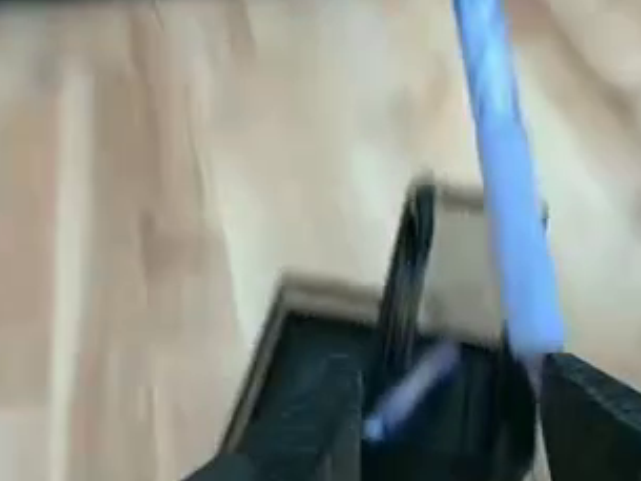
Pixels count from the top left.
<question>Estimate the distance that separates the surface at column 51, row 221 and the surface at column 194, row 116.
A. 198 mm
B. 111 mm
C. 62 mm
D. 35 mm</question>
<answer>B.</answer>
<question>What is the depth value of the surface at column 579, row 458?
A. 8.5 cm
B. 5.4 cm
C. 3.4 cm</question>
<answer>A.</answer>
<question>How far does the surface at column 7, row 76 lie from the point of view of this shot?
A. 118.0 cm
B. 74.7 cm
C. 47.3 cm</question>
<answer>C.</answer>
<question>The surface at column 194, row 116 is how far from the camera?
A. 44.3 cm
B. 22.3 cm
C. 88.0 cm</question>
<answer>A.</answer>
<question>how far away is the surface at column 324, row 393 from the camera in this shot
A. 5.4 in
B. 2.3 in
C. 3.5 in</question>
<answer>C.</answer>
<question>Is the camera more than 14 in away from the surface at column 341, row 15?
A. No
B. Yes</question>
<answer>B.</answer>
